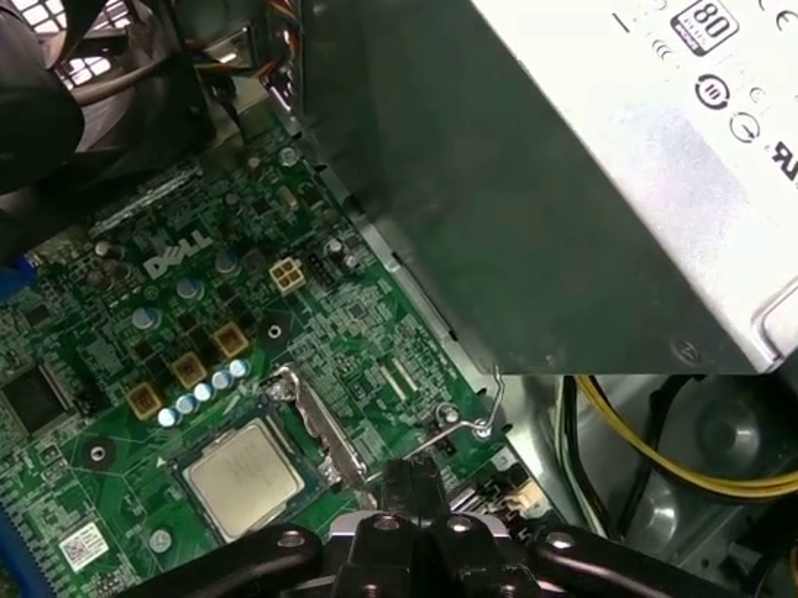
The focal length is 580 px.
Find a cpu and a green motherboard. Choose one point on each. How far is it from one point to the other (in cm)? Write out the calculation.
Cpu: pixel (247, 477), depth: about 20.5 cm
Green motherboard: pixel (101, 337), depth: about 21.5 cm
Difference across the image: about 7.5 cm
Depth difference = 21.5 - 20.5 = 1.0 cm
Straight-line distance = sqrt(difference across the image^2 + depth difference^2) = sqrt(7.5^2 + 1.0^2) = 7.6 cm
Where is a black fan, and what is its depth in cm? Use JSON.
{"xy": [28, 72], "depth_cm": 12.2}
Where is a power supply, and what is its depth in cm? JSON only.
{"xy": [611, 88], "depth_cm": 9.9}
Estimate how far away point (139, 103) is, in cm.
16.4
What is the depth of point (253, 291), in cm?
22.5
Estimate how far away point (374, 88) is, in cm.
15.9
